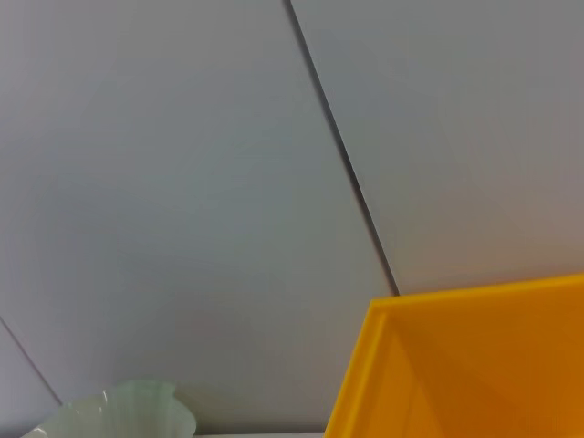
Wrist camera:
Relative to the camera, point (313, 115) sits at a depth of 316 mm.
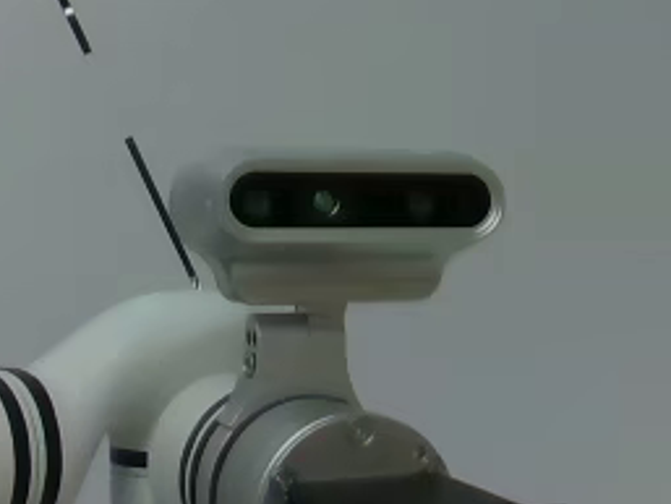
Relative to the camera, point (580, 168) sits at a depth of 819 mm.
